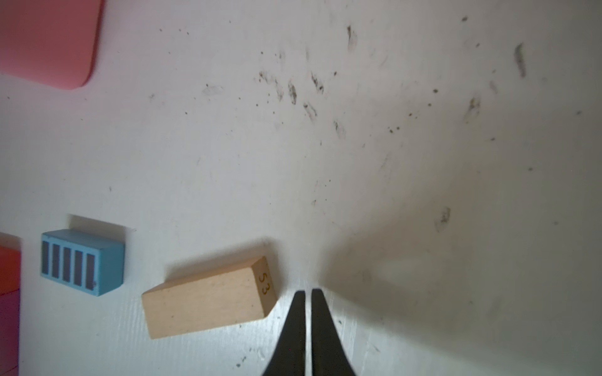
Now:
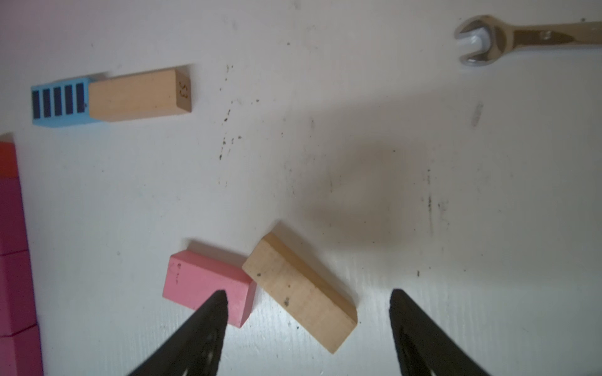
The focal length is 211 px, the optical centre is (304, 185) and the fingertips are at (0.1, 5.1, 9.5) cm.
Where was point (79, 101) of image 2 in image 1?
[88, 275]
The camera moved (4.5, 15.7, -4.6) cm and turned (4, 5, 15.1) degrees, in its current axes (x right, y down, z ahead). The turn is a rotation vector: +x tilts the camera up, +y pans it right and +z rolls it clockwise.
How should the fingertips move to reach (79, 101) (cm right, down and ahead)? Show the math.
In image 1: (88, 275)
Lens distortion: small
Corrected for the turn = (88, 275) rotated by (-4, -5, -15.1) degrees = (74, 368)
Parallax in y = 368 - 101 = 267 px
Pixels from centre = 368 - 185 = 183 px
Depth = (focal length * move down - pixels from centre * move ahead) / parallax = (211 * 15.7 - 183 * (-4.6)) / 267 = (3312.7 - (-841.8)) / 267 = 4154.5 / 267 = 15.6 cm
Right of the camera ≈ -16.7 cm
Down from the camera ≈ -5.7 cm
From the fingertips = (right, down, depth) - fingertips = (-16.7, -5.7, 15.6) - (0.1, 5.1, 9.5) = (-16.8, -10.8, 6.1) cm
Between the fingers? no
